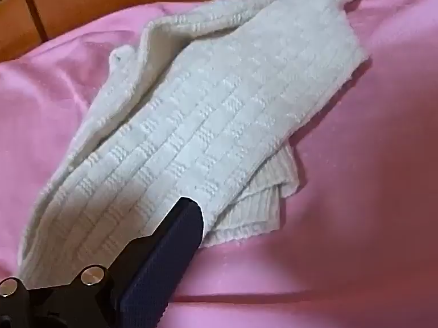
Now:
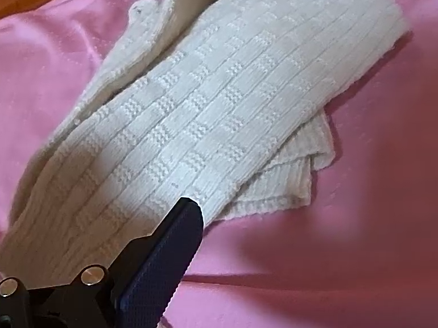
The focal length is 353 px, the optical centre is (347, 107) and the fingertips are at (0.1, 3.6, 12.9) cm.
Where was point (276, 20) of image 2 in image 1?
[241, 62]
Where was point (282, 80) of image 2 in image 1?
[248, 118]
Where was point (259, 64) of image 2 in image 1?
[227, 105]
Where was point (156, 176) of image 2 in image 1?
[144, 212]
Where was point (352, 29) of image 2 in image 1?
[313, 63]
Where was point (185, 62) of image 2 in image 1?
[162, 108]
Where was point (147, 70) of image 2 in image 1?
[129, 118]
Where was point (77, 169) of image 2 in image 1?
[74, 210]
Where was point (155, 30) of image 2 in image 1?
[133, 79]
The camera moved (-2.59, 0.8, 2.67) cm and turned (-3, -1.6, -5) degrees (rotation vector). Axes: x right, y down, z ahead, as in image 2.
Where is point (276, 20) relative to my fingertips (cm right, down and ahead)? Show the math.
Match in image 1: (241, 62)
Lens distortion: too large to triangulate
Depth by eye ≈ 32.8 cm
Right of the camera ≈ -6.8 cm
Down from the camera ≈ -8.3 cm
Offset = (right, down, depth) − fingertips = (-6.8, -8.3, 32.8) − (0.1, 3.6, 12.9) = (-6.9, -11.9, 19.9) cm
If I closed now, would that point be between the fingertips? no
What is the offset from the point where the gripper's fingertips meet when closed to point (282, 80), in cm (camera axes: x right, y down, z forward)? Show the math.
Match in image 1: (248, 118)
Lens distortion: too large to triangulate
Depth by eye ≈ 28.5 cm
Right of the camera = (x − centre x) × depth ÷ focal length = (282 − 347) × 28.5 ÷ 353 = -5.2 cm
Down from the camera = (y − centre y) × depth ÷ focal length = (80 − 107) × 28.5 ÷ 353 = -2.2 cm
Offset = (right, down, depth) − fingertips = (-5.2, -2.2, 28.5) − (0.1, 3.6, 12.9) = (-5.3, -5.8, 15.6) cm
If I closed now, would that point be between the fingertips? no
